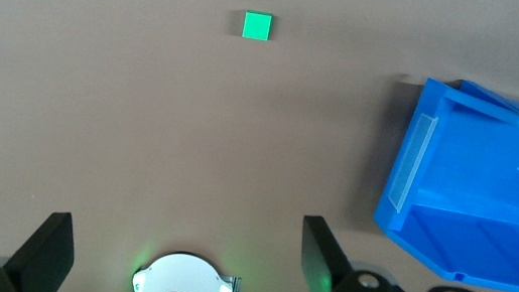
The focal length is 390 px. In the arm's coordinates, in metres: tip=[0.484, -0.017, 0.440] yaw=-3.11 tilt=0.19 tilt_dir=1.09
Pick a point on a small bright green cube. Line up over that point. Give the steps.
Small bright green cube: at (257, 23)
Going straight down, the gripper lands at: (232, 60)
Offset right in the picture ≈ 0.037 m
Offset up in the picture ≈ 0.058 m
Picture right, in the arm's axes = (cos(yaw), sin(yaw)) = (cos(-3.11), sin(-3.11)) = (-1.000, -0.032)
Picture up, in the arm's axes = (-sin(yaw), cos(yaw)) = (0.032, -1.000)
Move = offset right × picture right + offset up × picture up = 0.037 × (-1.000, -0.032) + 0.058 × (0.032, -1.000) = (-0.035, -0.059) m
Goal = tip + move = (0.484, -0.017) + (-0.035, -0.059) = (0.449, -0.076) m
Distance to move = √((-0.035)² + (-0.059)²) = 0.069 m
Already lined up (within 0.02 m)? 0.069 ≥ 0.02, so no
